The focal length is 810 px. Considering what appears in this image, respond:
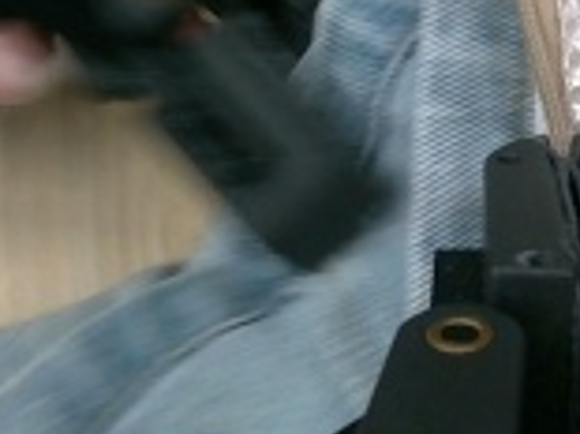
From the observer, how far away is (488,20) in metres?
0.151

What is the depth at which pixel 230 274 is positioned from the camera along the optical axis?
0.689 feet

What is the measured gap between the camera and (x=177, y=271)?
0.725 feet

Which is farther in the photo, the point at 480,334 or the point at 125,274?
the point at 125,274

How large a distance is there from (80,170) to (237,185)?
0.428ft

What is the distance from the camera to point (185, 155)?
0.455 feet

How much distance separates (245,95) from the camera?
0.132m

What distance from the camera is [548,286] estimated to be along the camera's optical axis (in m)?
0.076

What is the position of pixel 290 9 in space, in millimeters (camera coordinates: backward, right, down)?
(-176, 0, -45)

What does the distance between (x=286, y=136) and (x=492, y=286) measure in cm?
5.1

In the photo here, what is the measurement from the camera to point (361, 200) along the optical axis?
0.119 m

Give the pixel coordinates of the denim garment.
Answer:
(435,31)

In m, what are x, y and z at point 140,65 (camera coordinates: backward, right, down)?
(-0.143, -0.024, -0.026)

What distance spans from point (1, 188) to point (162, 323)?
0.244ft

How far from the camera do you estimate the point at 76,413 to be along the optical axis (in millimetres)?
212

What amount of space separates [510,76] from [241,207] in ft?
0.188
